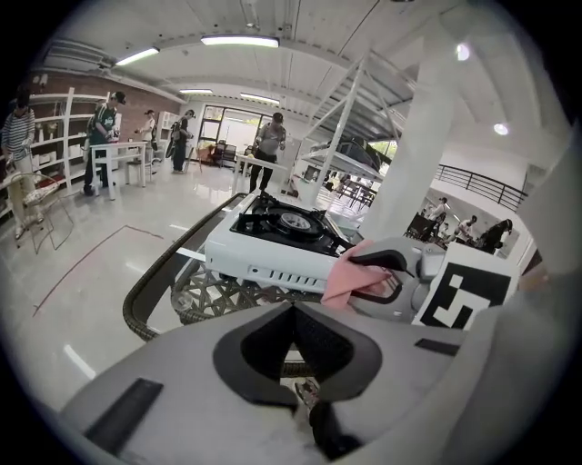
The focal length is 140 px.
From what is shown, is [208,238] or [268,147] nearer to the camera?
[208,238]

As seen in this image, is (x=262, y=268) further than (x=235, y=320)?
Yes

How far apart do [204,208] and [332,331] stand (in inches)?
83.86

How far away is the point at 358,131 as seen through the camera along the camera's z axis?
114.8 cm

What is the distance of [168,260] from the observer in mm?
193

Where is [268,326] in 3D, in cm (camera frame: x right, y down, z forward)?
(-1.3, 5.8, 7.3)

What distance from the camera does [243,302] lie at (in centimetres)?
19.5

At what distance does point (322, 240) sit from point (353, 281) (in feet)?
0.363

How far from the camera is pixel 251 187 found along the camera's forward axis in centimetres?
284.1

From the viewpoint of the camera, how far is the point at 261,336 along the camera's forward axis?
6.7 cm

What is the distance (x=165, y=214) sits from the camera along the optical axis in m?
1.318

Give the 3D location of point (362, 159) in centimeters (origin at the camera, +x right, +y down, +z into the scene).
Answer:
(55.6, -56.6, 91.7)

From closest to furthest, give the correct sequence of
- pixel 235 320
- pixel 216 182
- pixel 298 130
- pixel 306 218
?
pixel 235 320
pixel 306 218
pixel 216 182
pixel 298 130

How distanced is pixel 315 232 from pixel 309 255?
69 mm

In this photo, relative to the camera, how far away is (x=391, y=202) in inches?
31.67

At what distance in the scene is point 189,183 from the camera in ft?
7.936

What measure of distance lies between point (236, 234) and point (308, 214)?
214 millimetres
